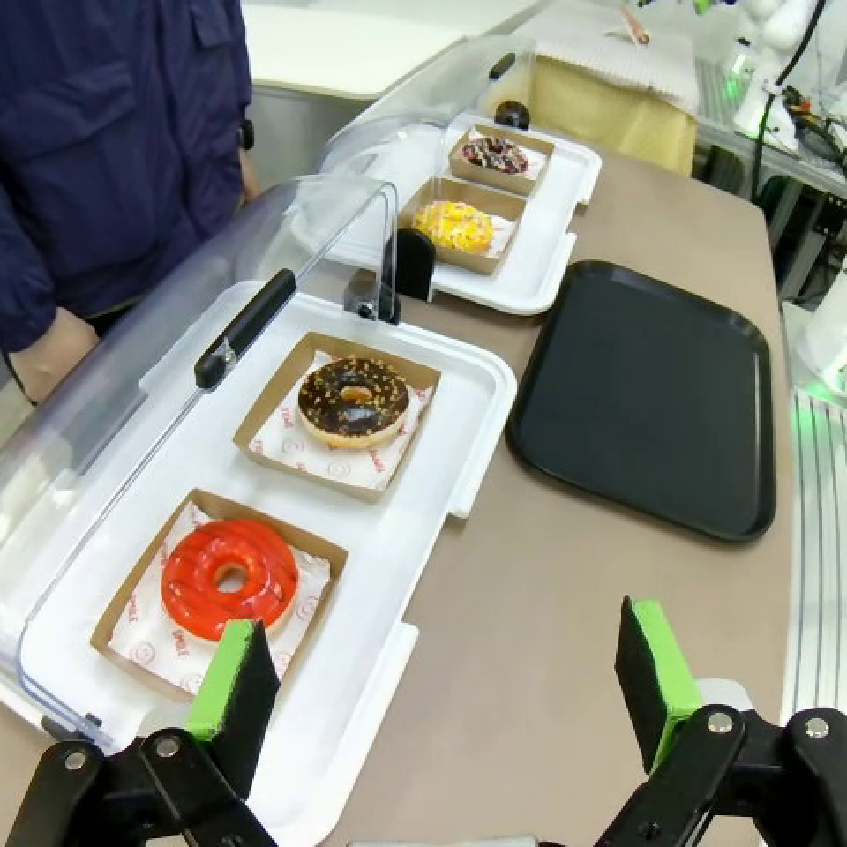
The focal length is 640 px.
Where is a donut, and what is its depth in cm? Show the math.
Position in the image: (240, 547)
Edges: (160, 593), (296, 561)
Span in pixels = sqrt((296 - 160)^2 + (593 - 561)^2) = 140 px
Real span: about 9.8 cm
Depth = focal length * real span / span in pixels = 640 * 9.8 / 140 = 44.8 cm
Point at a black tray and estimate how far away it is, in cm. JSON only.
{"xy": [644, 404], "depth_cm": 60.2}
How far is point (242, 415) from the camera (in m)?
0.553
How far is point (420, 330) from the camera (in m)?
0.607
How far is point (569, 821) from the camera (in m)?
0.358
